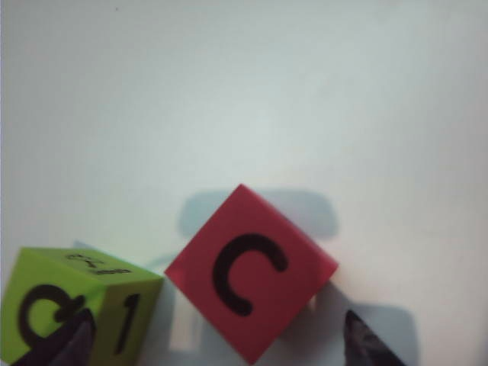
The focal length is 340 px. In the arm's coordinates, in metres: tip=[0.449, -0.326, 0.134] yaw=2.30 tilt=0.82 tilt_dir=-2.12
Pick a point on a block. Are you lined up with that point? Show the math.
Block: at (249, 270)
Where the gripper would land if it went straight down: (255, 311)
Error right in the picture ≈ -0.002 m
Error up in the picture ≈ 0.015 m
Picture right, in the arm's axes = (cos(yaw), sin(yaw)) = (cos(2.30), sin(2.30)) = (-0.666, 0.746)
Picture up, in the arm's axes = (-sin(yaw), cos(yaw)) = (-0.746, -0.666)
Move = error right · picture right + error up · picture up = -0.002 · (-0.666, 0.746) + 0.015 · (-0.746, -0.666) = (-0.010, -0.011) m
New position = tip + move = (0.449, -0.326) + (-0.010, -0.011) = (0.439, -0.337) m
Distance to move = √((-0.010)² + (-0.011)²) = 0.015 m
Lined up (within 0.02 m)? 0.015 < 0.02, so yes
